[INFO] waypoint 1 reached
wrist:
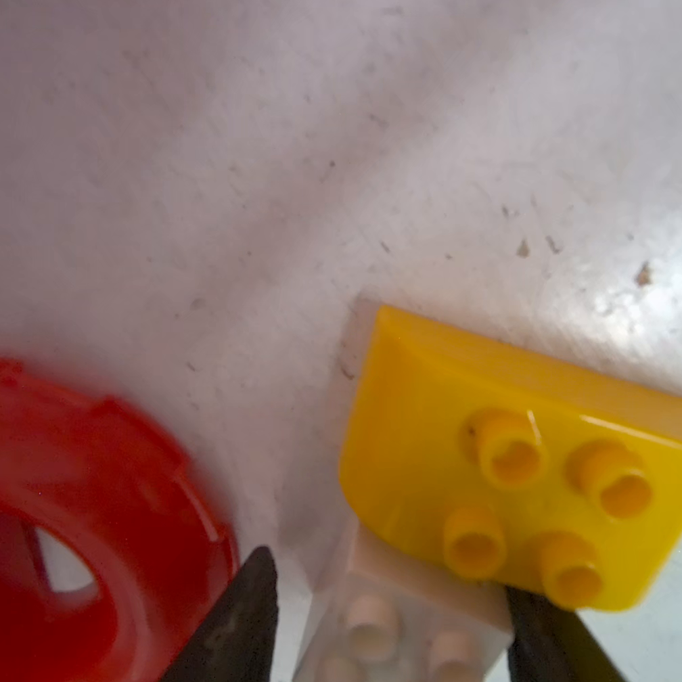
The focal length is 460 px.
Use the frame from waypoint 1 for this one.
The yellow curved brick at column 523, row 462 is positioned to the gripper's right.
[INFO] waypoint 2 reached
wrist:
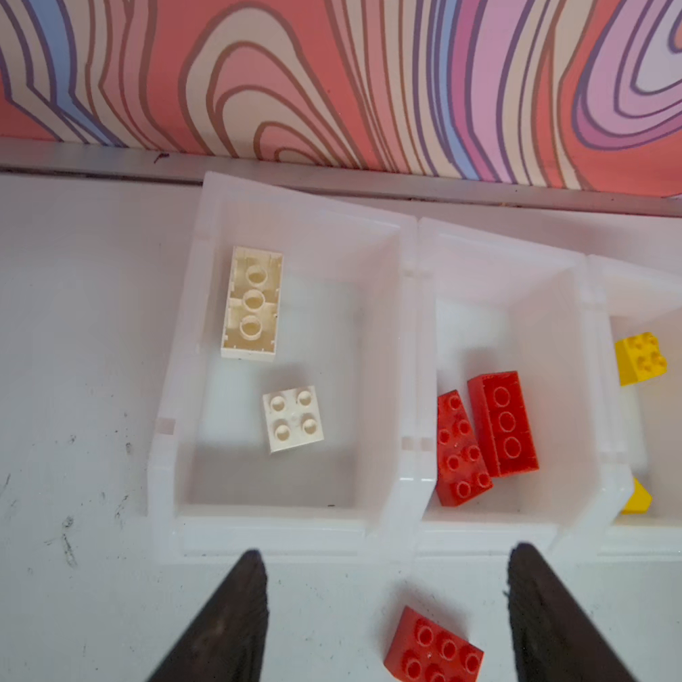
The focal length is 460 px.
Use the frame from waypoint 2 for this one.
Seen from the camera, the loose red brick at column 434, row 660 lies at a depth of 25.7 cm.
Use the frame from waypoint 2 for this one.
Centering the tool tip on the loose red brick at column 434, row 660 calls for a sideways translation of 3.0 cm to the right.
